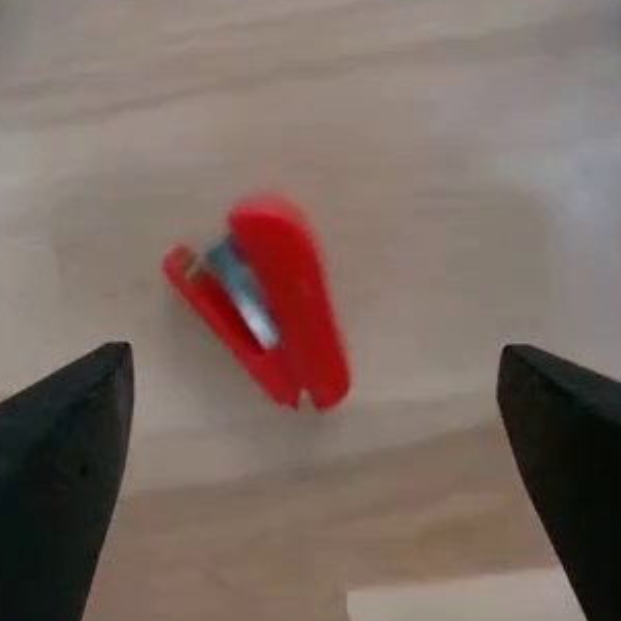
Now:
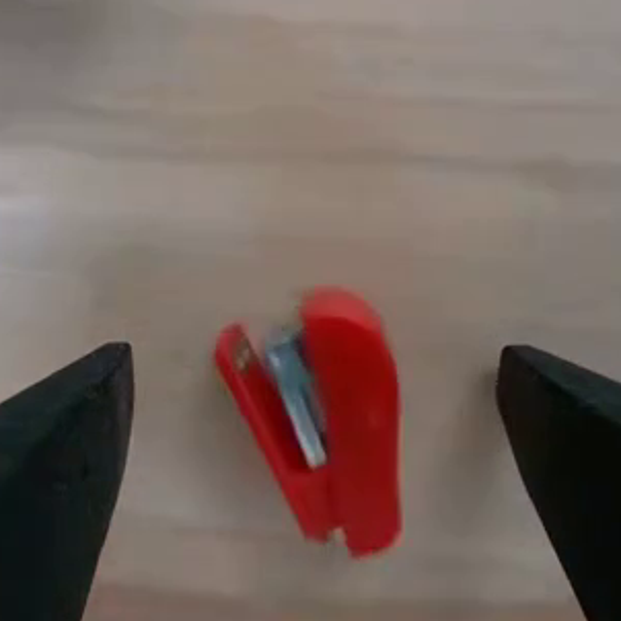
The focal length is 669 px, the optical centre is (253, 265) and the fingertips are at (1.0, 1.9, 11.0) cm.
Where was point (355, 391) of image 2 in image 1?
[286, 270]
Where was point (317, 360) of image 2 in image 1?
[249, 253]
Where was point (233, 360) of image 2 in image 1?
[183, 276]
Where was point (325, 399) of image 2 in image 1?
[263, 283]
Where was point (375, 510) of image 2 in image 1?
[326, 365]
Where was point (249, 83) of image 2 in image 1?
[141, 37]
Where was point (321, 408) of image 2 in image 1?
[262, 292]
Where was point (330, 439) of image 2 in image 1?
[275, 315]
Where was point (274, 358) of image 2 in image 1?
[215, 263]
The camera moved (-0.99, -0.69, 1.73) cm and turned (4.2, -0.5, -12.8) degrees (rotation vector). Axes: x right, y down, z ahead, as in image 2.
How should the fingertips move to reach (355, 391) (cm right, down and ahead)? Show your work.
Match in image 1: (286, 270)
Lens distortion: small
Corrected for the turn = (286, 270) rotated by (-4.2, 0.5, 12.8) degrees = (285, 327)
Shift in x = 285 - 355 = -70 px
Pixels from centre = 285 - 253 = 32 px
Depth = (focal length * move right - pixels from centre * move ahead) / shift = (669 * (-0.99) - 32 * 1.73) / (-70) = (-662.31 - 55.36) / (-70) = -717.67 / (-70) = 10.3 cm
Right of the camera = (x - centre x) * depth / focal length = (355 - 253) * 10.3 / 669 = 1.6 cm
Down from the camera = (y - centre y) * depth / focal length = (391 - 265) * 10.3 / 669 = 1.9 cm
From the fingertips = (right, down, depth) - fingertips = (1.6, 1.9, 10.3) - (1.0, 1.9, 11.0) = (0.6, 0.0, -0.7) cm
Between the fingers? yes
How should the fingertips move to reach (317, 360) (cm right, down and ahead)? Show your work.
Match in image 1: (249, 253)
Lens distortion: small
Corrected for the turn = (249, 253) rotated by (-4.2, 0.5, 12.8) degrees = (252, 302)
Shift in x = 252 - 317 = -65 px
Pixels from centre = 252 - 253 = -1 px
Depth = (focal length * move right - pixels from centre * move ahead) / shift = (669 * (-0.99) - (-1) * 1.73) / (-65) = (-662.31 - (-1.73)) / (-65) = -660.58 / (-65) = 10.2 cm
Right of the camera = (x - centre x) * depth / focal length = (317 - 253) * 10.2 / 669 = 1.0 cm
Down from the camera = (y - centre y) * depth / focal length = (360 - 265) * 10.2 / 669 = 1.4 cm
From the fingertips = (right, down, depth) - fingertips = (1.0, 1.4, 10.2) - (1.0, 1.9, 11.0) = (0.0, -0.5, -0.8) cm
Between the fingers? yes
